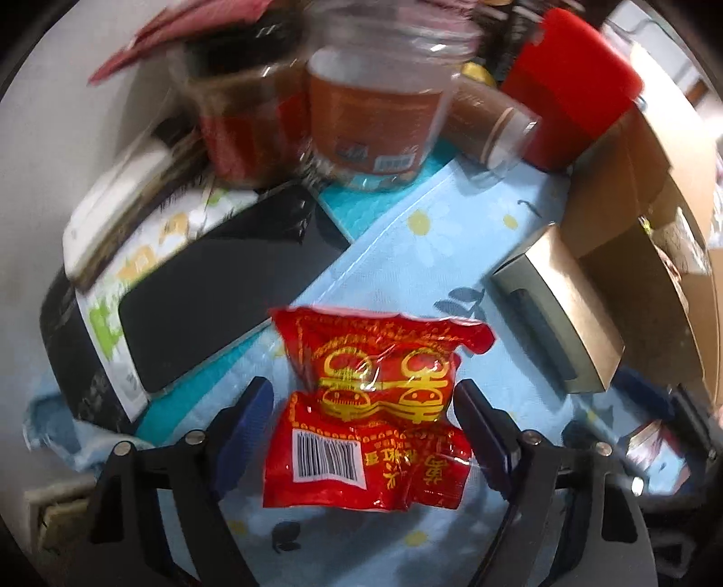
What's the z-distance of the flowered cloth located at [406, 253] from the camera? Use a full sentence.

Relative to the camera, the flowered cloth located at [406, 253] sits at a depth of 159 millimetres.

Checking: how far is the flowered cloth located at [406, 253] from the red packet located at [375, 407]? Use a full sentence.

The straight-line distance between the flowered cloth located at [406, 253] and the red packet located at [375, 407] is 90 millimetres.

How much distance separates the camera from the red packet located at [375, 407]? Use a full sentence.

Relative to the camera, the red packet located at [375, 407] sits at a depth of 111 millimetres.

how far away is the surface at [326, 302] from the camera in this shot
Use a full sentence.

The image puts the surface at [326, 302] at a depth of 144 millimetres.

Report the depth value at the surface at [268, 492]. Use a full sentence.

The distance between the camera and the surface at [268, 492] comes out to 89 millimetres.

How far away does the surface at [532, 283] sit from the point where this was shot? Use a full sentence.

Seen from the camera, the surface at [532, 283] lies at a depth of 140 millimetres.

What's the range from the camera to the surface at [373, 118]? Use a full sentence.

The range from the camera to the surface at [373, 118] is 117 millimetres.

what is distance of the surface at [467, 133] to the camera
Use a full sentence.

Measured from the camera, the surface at [467, 133] is 161 millimetres away.

